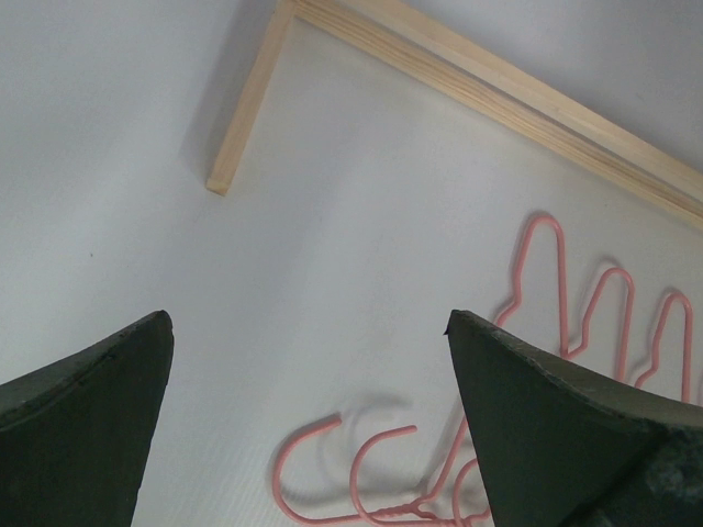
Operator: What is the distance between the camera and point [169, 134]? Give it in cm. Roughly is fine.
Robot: Somewhere near 27 cm.
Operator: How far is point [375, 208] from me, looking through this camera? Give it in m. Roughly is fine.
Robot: The depth is 0.31 m.
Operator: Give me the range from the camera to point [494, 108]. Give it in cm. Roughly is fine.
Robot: 35 cm from the camera.
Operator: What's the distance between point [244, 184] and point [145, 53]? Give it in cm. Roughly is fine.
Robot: I get 10 cm.
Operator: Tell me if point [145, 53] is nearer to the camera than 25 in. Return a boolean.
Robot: True
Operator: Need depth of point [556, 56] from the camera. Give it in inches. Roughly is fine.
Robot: Maybe 16 in.
